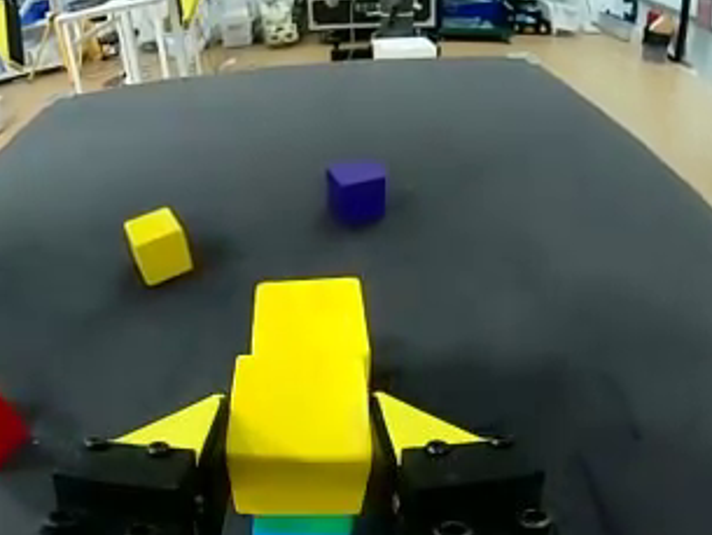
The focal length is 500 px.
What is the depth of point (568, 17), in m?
3.802
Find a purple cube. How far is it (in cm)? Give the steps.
Position in the image: (356, 190)
Opposite edges: (327, 195), (386, 195)
Span in the image = 386 − 327 = 59 px
True span ≈ 3.8 cm
Depth = focal length × true span ÷ span in the image = 500 × 3.8 ÷ 59 = 32.2 cm
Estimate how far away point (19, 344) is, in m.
0.242
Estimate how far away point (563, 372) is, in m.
0.206
